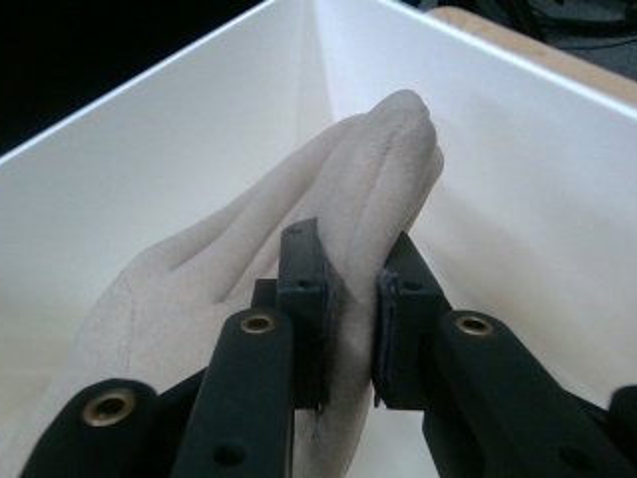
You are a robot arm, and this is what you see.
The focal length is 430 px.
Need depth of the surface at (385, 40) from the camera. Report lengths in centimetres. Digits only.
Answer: 18
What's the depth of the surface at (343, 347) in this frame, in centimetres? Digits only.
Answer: 9
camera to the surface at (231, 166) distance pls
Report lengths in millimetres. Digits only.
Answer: 233
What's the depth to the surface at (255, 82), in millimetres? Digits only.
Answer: 214
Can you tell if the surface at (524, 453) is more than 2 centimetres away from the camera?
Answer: yes
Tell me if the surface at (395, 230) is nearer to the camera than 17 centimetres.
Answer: yes
